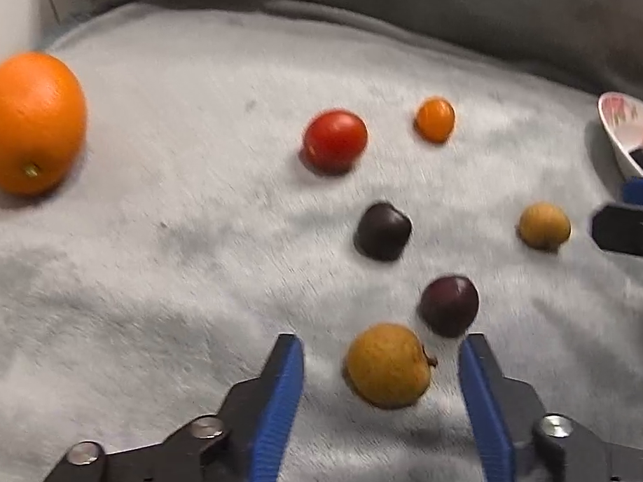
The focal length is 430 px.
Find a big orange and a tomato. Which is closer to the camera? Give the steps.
Big orange: at (30, 104), depth ~ 13.1 cm
Tomato: at (333, 136), depth ~ 20.3 cm
Comparison: 13.1 < 20.3
Closer: big orange
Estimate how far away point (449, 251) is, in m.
0.201
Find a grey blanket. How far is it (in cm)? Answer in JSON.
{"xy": [104, 310], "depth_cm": 13.3}
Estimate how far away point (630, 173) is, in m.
0.266
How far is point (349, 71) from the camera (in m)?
0.281
